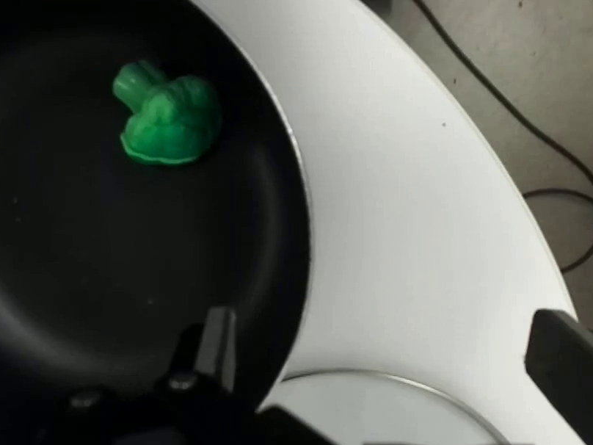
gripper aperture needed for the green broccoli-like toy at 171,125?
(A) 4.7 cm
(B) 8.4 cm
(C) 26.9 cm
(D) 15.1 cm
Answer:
(A)
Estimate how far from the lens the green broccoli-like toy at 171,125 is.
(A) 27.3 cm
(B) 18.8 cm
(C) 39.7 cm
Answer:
(A)
